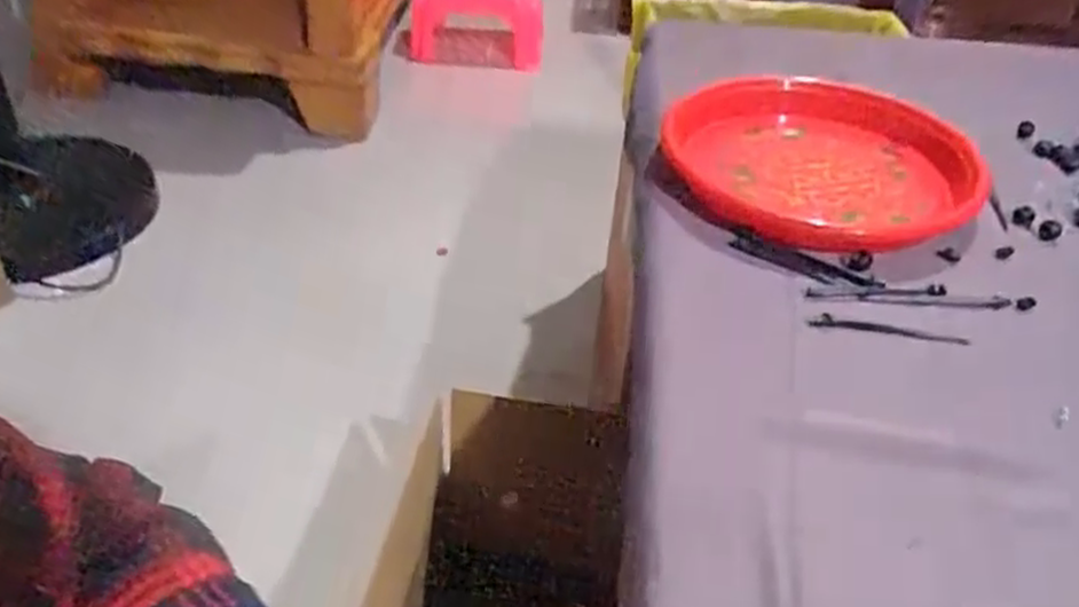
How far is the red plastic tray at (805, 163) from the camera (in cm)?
71.2
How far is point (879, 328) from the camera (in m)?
0.577
